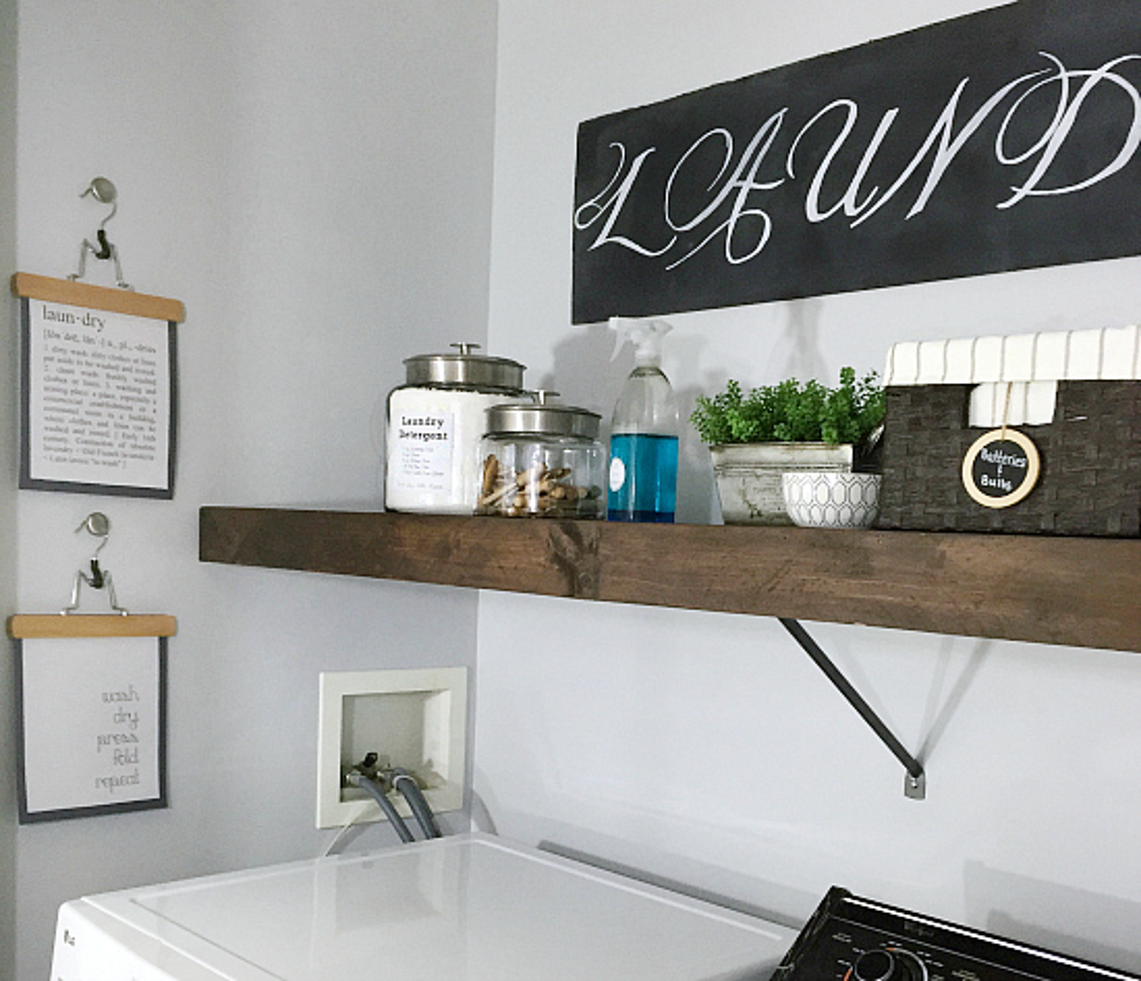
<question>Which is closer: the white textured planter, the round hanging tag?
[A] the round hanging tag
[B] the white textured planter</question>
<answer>A</answer>
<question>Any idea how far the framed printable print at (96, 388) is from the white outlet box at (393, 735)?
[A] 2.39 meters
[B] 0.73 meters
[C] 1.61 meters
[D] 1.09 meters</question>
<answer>B</answer>
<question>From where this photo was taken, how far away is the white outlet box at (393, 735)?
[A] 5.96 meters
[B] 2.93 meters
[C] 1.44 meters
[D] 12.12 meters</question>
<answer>B</answer>
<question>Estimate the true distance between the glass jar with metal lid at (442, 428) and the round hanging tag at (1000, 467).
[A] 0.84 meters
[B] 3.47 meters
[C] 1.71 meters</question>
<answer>A</answer>
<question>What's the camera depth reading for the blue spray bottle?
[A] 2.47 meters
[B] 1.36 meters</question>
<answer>A</answer>
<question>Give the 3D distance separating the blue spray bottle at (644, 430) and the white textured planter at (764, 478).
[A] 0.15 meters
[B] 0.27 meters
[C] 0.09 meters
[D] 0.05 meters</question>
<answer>B</answer>
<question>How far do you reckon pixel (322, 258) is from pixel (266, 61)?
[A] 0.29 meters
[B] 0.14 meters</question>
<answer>A</answer>
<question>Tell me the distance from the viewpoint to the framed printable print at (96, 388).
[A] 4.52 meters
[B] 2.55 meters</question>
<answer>B</answer>
